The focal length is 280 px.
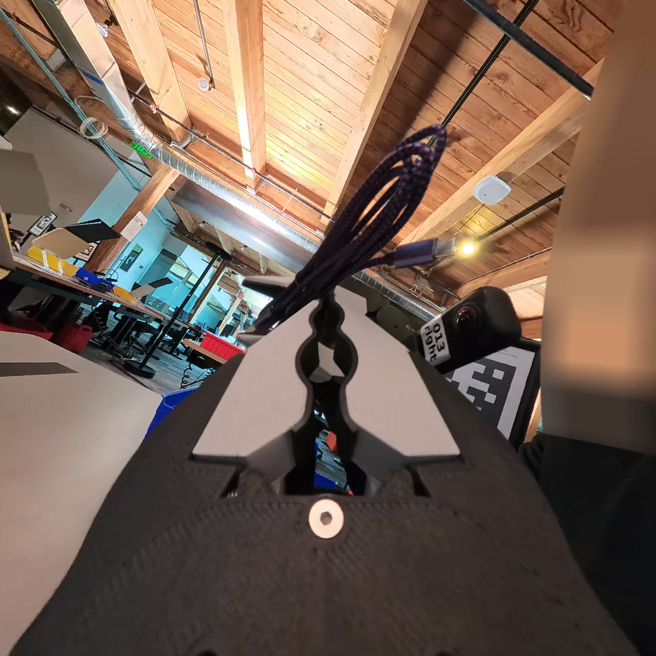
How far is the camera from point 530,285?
10.465 ft

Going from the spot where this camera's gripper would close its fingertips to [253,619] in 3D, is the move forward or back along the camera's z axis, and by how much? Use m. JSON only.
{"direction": "back", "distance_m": 0.113}

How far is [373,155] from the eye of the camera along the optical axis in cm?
310.9

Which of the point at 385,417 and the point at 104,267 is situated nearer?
the point at 385,417

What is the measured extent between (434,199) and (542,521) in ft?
12.422

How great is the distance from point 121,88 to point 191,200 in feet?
4.908

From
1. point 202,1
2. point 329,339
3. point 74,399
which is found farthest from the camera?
point 202,1

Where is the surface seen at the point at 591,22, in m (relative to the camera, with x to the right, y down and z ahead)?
(1.524, -1.770, 1.594)

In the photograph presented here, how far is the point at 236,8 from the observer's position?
2071mm

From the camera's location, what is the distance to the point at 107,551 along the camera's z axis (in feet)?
0.159

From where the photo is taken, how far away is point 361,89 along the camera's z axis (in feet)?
8.285

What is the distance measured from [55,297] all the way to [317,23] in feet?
10.770

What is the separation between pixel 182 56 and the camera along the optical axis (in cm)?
313.2

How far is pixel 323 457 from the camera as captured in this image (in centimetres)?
387.6

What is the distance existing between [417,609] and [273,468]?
40 millimetres

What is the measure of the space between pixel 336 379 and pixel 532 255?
13.366 feet

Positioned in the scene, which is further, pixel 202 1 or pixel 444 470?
pixel 202 1

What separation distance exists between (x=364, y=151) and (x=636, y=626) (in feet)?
12.008

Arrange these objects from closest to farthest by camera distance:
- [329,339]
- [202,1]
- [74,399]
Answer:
[329,339] < [74,399] < [202,1]

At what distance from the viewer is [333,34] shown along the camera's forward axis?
2.243 meters

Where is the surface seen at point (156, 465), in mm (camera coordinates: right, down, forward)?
(-38, 31, 61)

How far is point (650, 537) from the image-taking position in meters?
0.215

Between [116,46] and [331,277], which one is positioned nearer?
[331,277]

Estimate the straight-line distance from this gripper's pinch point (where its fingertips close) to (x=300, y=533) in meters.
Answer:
0.116

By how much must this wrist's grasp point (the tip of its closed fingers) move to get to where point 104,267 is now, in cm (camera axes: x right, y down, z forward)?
(-314.8, -83.3, 372.2)

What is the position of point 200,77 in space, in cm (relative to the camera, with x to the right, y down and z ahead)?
(-151.3, -297.5, 326.3)

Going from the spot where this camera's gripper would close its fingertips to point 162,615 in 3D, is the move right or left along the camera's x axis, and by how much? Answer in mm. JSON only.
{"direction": "left", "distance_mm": 24}
